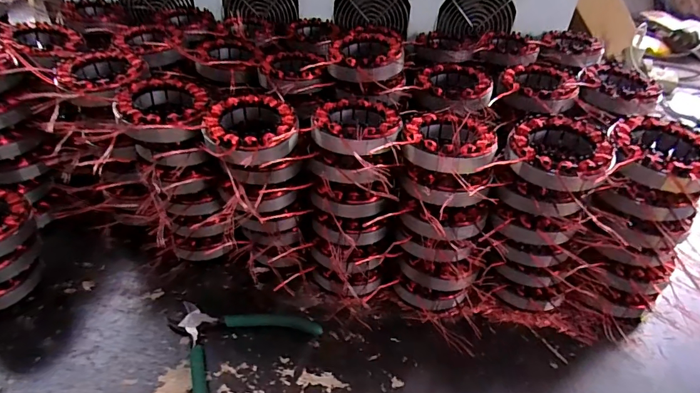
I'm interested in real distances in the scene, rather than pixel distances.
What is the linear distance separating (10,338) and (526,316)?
516 mm

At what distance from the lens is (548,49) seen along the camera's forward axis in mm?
594

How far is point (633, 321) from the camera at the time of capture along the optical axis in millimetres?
445

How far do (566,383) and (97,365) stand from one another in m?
0.437

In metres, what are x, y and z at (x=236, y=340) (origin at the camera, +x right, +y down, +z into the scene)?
(-0.113, 0.142, 0.409)

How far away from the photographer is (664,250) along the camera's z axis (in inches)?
14.75

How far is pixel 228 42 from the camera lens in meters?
0.543

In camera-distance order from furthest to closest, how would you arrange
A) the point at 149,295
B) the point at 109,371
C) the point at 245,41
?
the point at 245,41
the point at 149,295
the point at 109,371

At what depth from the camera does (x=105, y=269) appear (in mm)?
472

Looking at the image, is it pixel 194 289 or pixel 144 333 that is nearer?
pixel 144 333

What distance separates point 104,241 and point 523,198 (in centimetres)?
46.3

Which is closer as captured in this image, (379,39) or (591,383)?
(591,383)

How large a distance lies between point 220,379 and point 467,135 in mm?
328

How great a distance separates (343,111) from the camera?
16.80 inches

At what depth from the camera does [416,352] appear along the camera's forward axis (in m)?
0.409

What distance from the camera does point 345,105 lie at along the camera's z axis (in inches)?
16.78

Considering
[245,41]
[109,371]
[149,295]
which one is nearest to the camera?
[109,371]

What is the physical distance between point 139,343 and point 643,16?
152.6 centimetres

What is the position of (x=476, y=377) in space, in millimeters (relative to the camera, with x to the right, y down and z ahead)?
(118, 170, 387)

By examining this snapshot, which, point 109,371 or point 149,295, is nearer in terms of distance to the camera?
point 109,371

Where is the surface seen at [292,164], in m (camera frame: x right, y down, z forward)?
(-0.056, -0.032, 0.405)

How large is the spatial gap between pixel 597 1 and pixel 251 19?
74.4 centimetres

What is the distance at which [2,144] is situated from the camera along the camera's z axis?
1.450 feet
